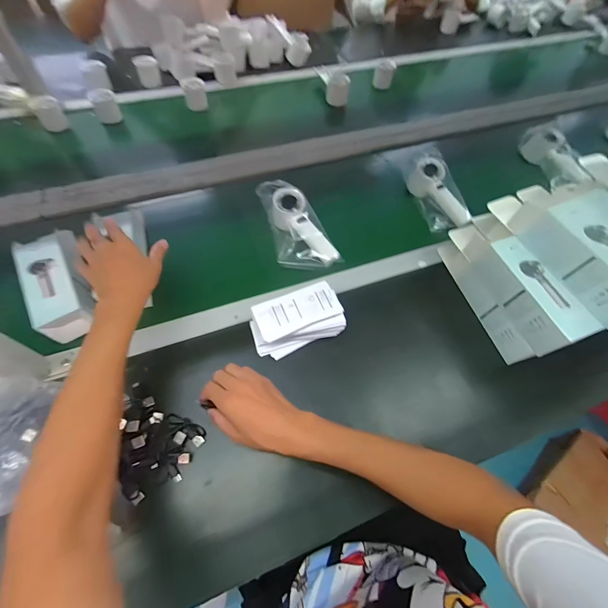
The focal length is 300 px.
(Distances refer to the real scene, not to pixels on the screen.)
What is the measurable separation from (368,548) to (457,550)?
12.7 centimetres

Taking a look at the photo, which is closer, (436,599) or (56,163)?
(436,599)

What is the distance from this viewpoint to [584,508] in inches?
36.33

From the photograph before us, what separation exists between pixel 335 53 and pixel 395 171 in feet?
2.65

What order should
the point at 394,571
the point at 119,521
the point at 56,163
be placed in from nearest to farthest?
the point at 394,571
the point at 119,521
the point at 56,163

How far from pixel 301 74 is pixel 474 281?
2.701 ft

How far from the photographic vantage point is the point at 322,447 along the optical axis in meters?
0.35

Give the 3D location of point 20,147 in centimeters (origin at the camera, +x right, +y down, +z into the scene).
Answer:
(-87.5, -48.5, 94.2)

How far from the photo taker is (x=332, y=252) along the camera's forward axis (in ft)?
1.78

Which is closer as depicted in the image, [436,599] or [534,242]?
[436,599]

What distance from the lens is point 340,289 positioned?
25.02 inches

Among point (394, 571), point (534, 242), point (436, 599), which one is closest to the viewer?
point (436, 599)

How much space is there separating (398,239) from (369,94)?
63.8 cm

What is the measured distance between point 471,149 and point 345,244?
552mm

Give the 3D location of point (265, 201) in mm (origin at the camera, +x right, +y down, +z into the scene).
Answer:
(-71, -190, 563)

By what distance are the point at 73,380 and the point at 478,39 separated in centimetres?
186.2

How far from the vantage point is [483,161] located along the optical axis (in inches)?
34.60

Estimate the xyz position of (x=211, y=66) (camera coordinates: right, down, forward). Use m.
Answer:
(-0.265, -0.676, 0.869)

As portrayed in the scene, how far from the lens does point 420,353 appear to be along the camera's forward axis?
58.5cm

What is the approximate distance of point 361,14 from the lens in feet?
4.03

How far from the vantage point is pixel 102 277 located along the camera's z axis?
374mm

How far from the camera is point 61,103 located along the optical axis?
0.77 meters
